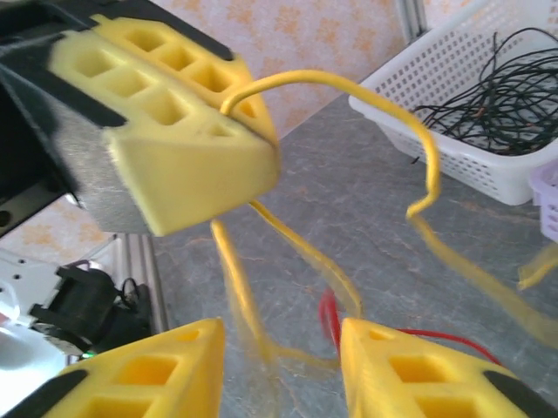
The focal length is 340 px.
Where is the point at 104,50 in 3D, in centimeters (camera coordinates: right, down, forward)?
(-4.7, -4.1, 8.9)

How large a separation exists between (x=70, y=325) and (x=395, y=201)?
41.0cm

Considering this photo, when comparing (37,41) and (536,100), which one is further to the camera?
(536,100)

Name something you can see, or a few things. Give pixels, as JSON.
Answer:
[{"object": "red strand", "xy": [330, 318]}]

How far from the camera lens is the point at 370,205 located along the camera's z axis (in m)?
0.455

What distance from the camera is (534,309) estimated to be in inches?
11.46

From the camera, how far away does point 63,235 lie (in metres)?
0.682

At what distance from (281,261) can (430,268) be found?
188mm

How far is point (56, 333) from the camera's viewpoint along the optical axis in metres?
0.376

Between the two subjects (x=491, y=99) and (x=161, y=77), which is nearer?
(x=161, y=77)

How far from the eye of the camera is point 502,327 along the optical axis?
11.53 inches

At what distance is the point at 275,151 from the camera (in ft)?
0.284

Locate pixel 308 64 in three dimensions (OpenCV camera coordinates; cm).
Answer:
(5.4, -29.8, 71.2)

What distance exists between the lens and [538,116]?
407mm

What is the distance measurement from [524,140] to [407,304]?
236 millimetres

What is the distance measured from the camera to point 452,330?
1.014ft

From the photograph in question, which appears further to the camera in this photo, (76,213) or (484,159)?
(76,213)

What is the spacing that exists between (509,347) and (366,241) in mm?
179
